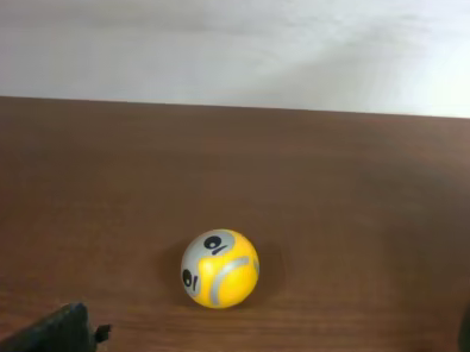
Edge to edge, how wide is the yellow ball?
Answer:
roughly 5.7cm
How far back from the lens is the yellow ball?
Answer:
Its depth is about 27.4cm.
